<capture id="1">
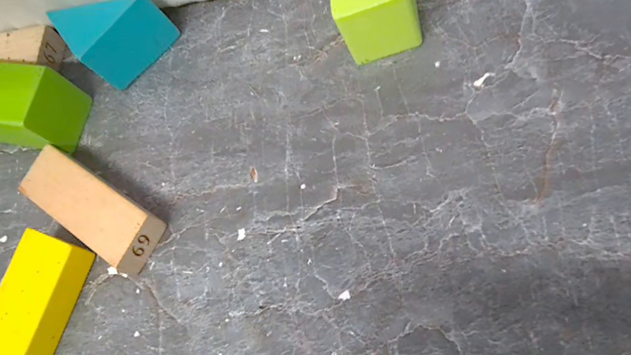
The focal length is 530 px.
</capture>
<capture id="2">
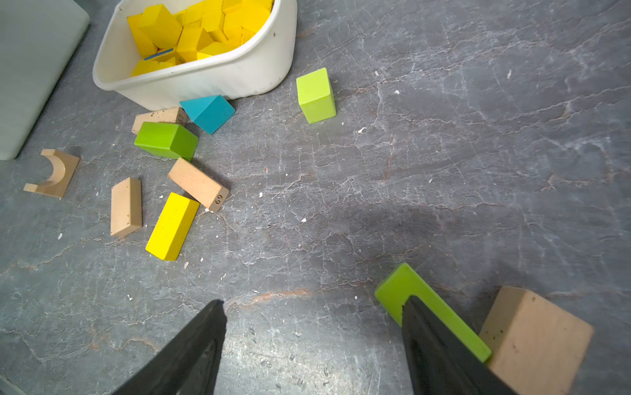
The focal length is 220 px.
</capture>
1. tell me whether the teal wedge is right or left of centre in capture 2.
Left.
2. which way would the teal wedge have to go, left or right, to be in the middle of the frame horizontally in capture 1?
Right.
